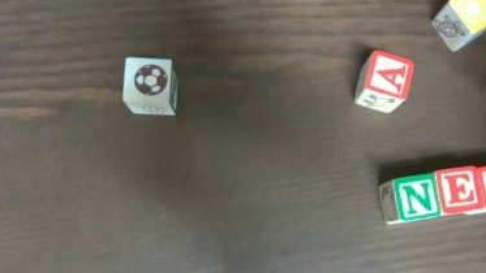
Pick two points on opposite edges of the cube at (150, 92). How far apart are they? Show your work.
Real size ≈ 3.6 cm
Endpoints: (149, 113), (152, 58)
Size in pixels = sqrt((152 - 149)^2 + (113 - 58)^2) = 55 px
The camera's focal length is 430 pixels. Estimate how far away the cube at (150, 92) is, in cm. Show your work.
Depth = focal length * real size / size in pixels = 430 * 3.6 / 55 = 28.1 cm
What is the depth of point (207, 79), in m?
0.31
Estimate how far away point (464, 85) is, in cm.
32.4
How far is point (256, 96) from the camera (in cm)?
31.0
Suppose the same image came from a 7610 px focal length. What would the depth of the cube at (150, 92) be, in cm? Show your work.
Depth = focal length * real size / size in pixels = 7610 * 3.6 / 55 = 498.1 cm
